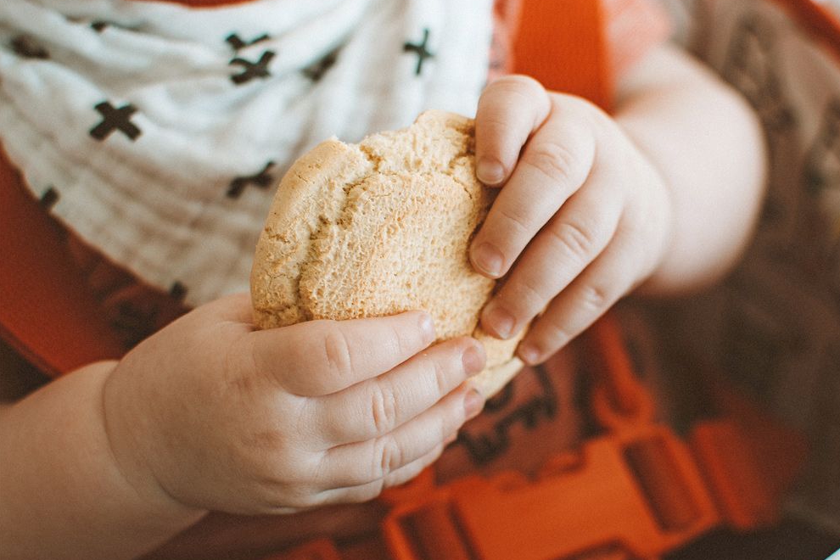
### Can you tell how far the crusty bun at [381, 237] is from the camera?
It's 9.5 inches away.

